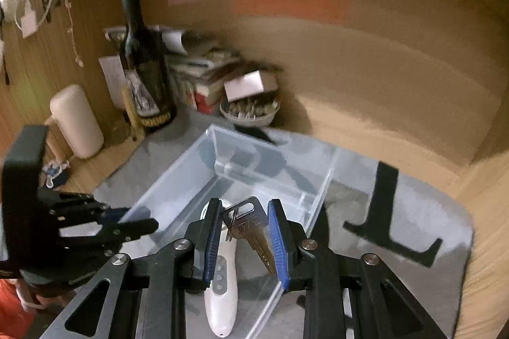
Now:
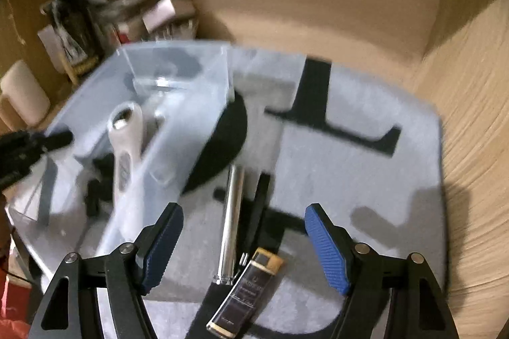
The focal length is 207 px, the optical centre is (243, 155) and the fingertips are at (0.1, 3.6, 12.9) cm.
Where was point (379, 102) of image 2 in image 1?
[431, 215]
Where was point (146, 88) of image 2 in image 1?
[228, 172]
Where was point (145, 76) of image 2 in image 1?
[229, 160]
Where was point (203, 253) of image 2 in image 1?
out of view
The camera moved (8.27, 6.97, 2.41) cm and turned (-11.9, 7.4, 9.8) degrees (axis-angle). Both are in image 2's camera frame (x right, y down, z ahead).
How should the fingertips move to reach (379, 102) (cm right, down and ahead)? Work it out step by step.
Match in image 1: (431, 215)
Lens distortion: too large to triangulate
Estimated depth ≈ 23.0 cm
Right of the camera ≈ 18.6 cm
Down from the camera ≈ -7.2 cm
Offset = (right, down, depth) - fingertips = (18.6, -7.2, 23.0) - (0.1, 3.6, 12.9) = (18.5, -10.8, 10.1) cm
Between the fingers? no
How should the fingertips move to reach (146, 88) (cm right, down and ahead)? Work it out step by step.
Match in image 1: (228, 172)
Lens distortion: too large to triangulate
Estimated depth ≈ 27.2 cm
Right of the camera ≈ -14.3 cm
Down from the camera ≈ -9.9 cm
Offset = (right, down, depth) - fingertips = (-14.3, -9.9, 27.2) - (0.1, 3.6, 12.9) = (-14.4, -13.5, 14.3) cm
Between the fingers? no
